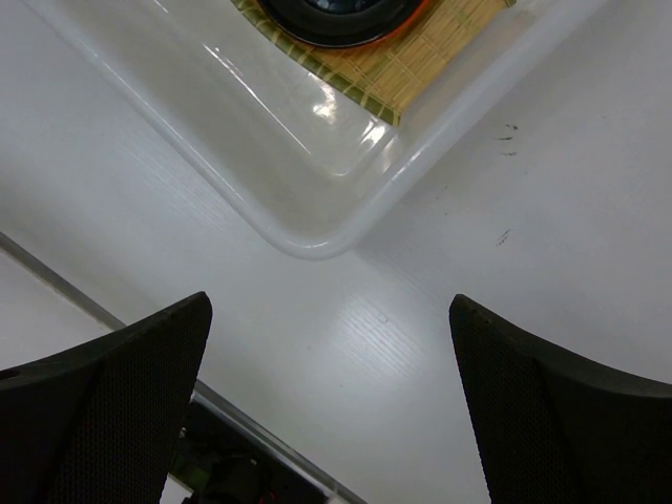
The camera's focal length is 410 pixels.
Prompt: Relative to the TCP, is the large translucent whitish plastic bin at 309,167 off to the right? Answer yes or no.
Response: No

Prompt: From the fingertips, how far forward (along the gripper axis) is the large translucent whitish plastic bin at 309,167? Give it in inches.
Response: Approx. 8.7 in

